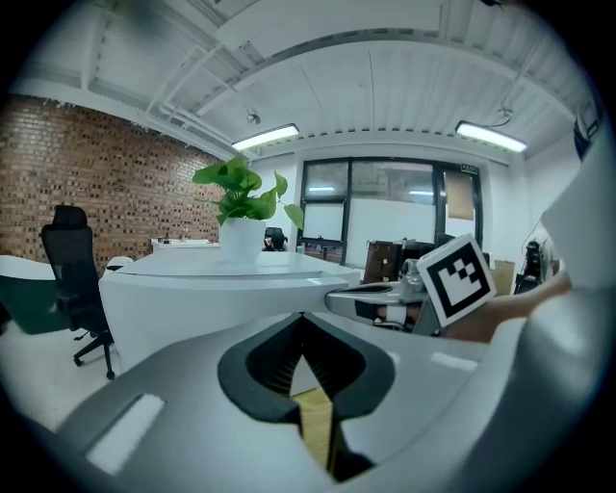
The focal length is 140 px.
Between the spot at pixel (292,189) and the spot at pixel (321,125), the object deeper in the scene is the spot at pixel (292,189).
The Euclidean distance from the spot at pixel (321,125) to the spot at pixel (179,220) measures 9.3 feet.
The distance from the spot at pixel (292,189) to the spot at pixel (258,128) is 4.2 feet.
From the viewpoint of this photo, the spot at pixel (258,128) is 7.0 feet away.
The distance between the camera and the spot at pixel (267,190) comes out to 9.5 feet.
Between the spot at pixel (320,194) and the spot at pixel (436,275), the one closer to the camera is the spot at pixel (436,275).
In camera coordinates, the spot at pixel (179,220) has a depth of 6.2 feet.
